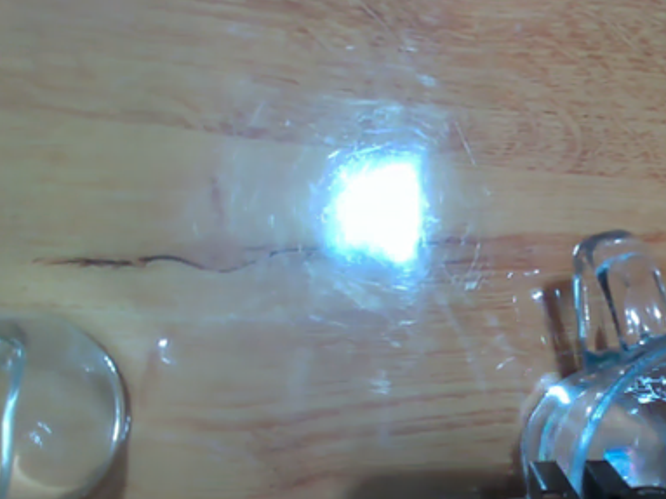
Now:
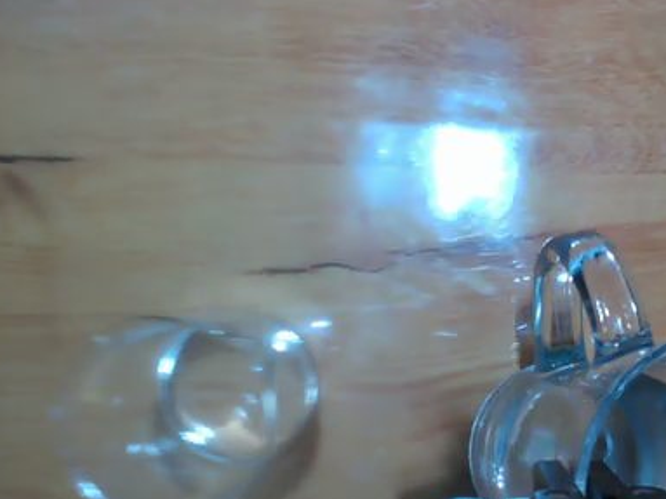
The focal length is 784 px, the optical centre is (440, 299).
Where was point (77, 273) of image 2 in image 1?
out of view
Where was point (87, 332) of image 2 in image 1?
out of view
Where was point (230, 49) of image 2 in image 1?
out of view
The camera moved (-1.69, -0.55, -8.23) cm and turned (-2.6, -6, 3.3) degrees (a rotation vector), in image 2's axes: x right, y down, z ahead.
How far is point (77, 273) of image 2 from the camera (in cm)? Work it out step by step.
In image 1: out of view, so can't triangulate
Depth by eye ≈ 34.4 cm
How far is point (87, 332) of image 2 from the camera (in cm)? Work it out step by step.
In image 1: out of view, so can't triangulate
Depth by eye ≈ 34.4 cm
